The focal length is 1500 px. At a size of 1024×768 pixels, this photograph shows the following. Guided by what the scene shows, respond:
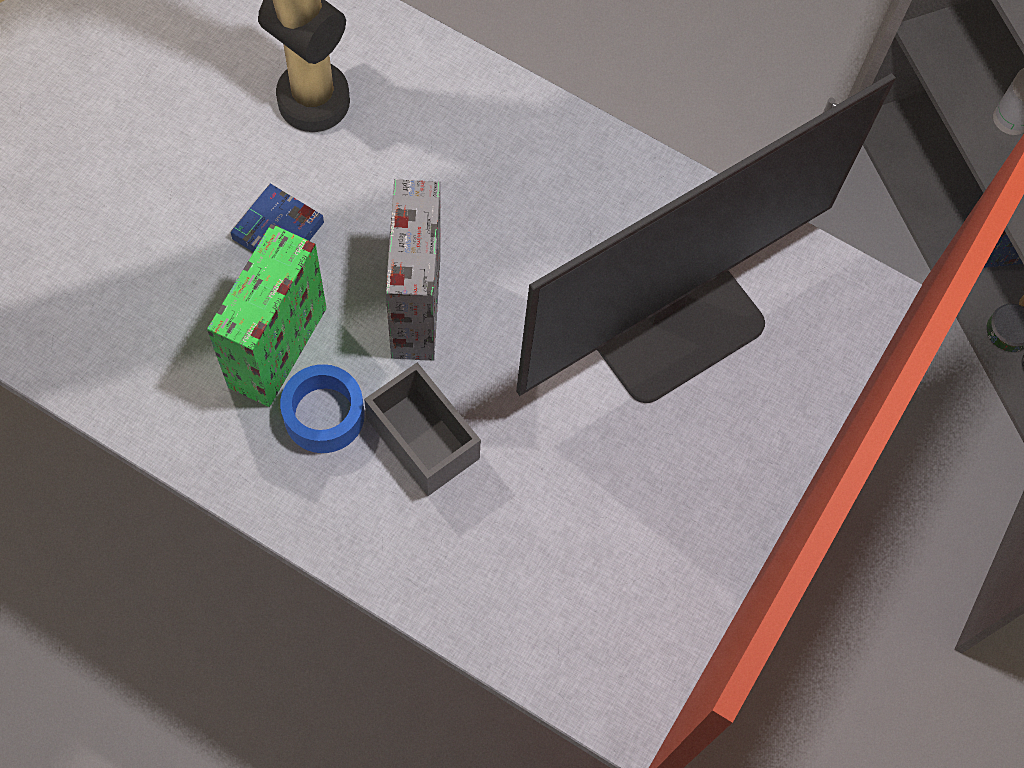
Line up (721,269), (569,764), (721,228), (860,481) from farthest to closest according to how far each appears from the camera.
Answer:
1. (569,764)
2. (721,269)
3. (721,228)
4. (860,481)

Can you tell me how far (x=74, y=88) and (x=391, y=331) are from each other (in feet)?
2.065

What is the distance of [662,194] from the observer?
6.966 ft

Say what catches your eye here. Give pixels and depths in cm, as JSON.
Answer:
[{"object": "bin", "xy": [422, 428], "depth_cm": 197.3}]

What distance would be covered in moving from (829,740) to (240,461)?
1138mm

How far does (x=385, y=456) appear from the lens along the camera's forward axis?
1.960 metres

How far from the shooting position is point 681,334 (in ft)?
6.667

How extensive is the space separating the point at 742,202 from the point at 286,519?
0.698 m

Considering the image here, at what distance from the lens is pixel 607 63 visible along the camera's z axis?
296.0 centimetres

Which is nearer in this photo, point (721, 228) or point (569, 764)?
point (721, 228)

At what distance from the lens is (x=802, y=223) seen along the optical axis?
201.9 cm

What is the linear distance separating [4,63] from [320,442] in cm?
76.1

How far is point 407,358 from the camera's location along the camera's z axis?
2.009m

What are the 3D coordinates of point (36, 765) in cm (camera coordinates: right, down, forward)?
(-76.5, 61.4, 241.4)

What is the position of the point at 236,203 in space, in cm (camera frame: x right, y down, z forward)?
(-38.3, -25.1, 208.9)

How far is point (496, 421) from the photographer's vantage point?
1984mm

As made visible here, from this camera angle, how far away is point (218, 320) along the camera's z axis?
181.2 cm

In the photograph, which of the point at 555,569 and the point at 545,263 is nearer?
the point at 555,569
